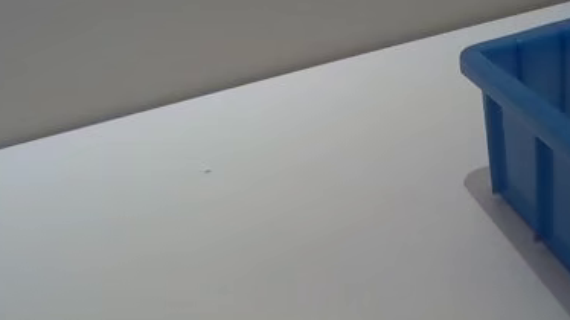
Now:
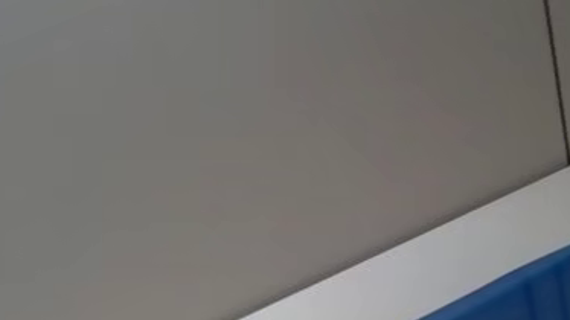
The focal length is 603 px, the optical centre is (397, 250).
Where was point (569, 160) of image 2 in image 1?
out of view
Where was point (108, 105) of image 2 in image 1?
out of view
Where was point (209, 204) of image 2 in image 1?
out of view
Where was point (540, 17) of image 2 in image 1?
out of view
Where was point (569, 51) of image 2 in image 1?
out of view
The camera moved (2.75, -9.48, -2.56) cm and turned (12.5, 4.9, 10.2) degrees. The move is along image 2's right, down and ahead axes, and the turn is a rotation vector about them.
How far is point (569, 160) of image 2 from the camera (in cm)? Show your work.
Match in image 1: out of view, so can't triangulate
Depth by eye ≈ 66.5 cm
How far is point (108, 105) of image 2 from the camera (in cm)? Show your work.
Match in image 1: out of view, so can't triangulate
Depth by eye ≈ 45.3 cm
